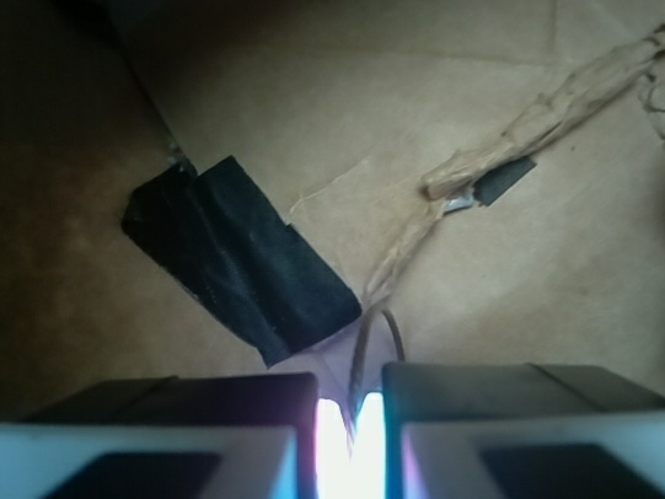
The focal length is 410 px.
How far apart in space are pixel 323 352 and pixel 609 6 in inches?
3.91

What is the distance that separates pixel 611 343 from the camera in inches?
3.25

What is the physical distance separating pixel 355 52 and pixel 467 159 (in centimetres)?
3.6

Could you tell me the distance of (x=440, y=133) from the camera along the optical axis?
0.09 m

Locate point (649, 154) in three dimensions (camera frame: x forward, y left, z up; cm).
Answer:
(8.1, -6.7, 2.0)

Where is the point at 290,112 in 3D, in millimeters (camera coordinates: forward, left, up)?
(94, 10, 32)

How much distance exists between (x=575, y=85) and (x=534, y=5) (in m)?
0.02

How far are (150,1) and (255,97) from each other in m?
0.04

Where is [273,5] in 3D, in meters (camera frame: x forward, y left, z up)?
(0.097, 0.014, 0.059)

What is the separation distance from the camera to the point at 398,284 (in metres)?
0.09

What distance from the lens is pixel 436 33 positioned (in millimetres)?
89

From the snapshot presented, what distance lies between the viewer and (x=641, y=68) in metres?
0.08

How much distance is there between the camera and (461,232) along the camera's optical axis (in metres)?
0.09

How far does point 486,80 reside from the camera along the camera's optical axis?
0.285ft

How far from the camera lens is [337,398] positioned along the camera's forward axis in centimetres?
9.0

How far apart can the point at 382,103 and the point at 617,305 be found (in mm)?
67

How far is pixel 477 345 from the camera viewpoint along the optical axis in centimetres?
8.7

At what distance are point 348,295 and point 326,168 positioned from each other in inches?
1.13
